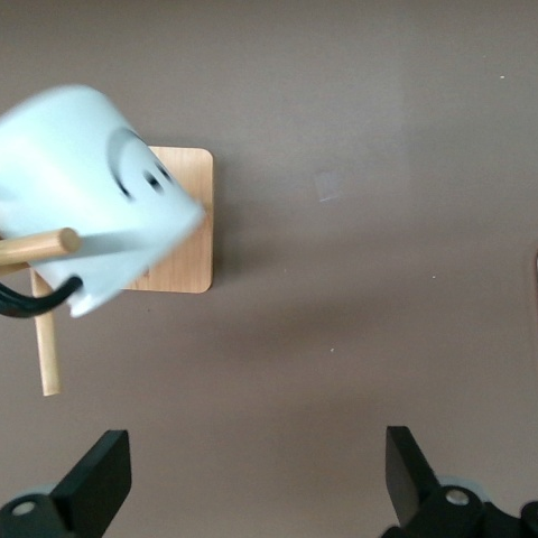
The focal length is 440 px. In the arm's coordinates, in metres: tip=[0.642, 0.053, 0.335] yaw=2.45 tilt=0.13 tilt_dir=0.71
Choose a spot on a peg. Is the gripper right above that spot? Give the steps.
Peg: at (10, 248)
Spot straight below the gripper: (285, 265)
Error right in the picture ≈ -0.098 m
Error up in the picture ≈ 0.071 m
Picture right, in the arm's axes = (cos(yaw), sin(yaw)) = (cos(2.45), sin(2.45)) = (-0.770, 0.638)
Picture up, in the arm's axes = (-sin(yaw), cos(yaw)) = (-0.638, -0.770)
Move = error right × picture right + error up × picture up = -0.098 × (-0.770, 0.638) + 0.071 × (-0.638, -0.770) = (0.030, -0.117) m
Target = tip + move = (0.642, 0.053) + (0.030, -0.117) = (0.672, -0.064) m
Length of the move = √(0.030² + (-0.117)²) = 0.121 m
Lined up (within 0.02 m)? 0.121 ≥ 0.02, so no
